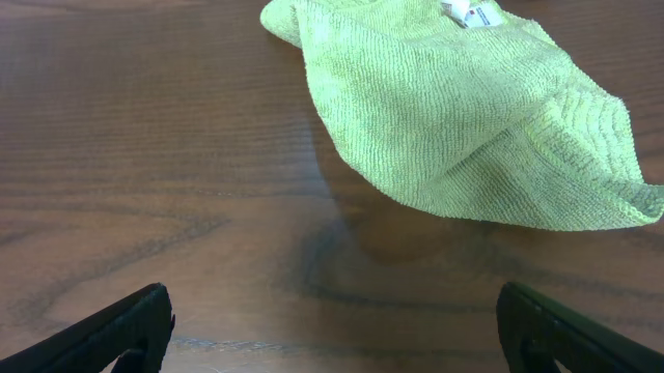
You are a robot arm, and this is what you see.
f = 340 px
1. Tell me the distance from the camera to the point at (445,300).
The camera sees the point at (445,300) at a depth of 0.168m.
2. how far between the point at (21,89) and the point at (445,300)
The Euclidean distance from the point at (21,89) to the point at (445,300) measures 0.311m.
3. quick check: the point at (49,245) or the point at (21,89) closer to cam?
Looking at the point at (49,245) and the point at (21,89), the camera sits closer to the point at (49,245).
